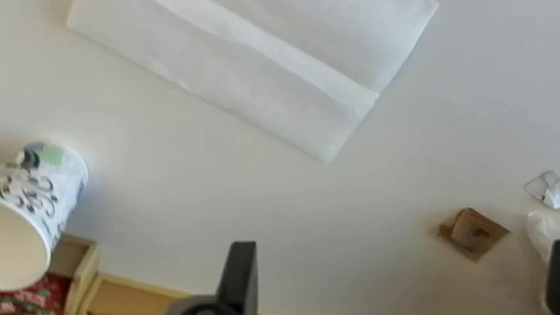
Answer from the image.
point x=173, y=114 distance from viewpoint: 18.0 in
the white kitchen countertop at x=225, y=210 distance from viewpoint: 19.6 in
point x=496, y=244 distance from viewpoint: 19.3 in
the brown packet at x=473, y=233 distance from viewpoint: 18.9 in
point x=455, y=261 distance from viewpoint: 19.8 in
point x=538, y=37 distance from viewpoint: 15.8 in
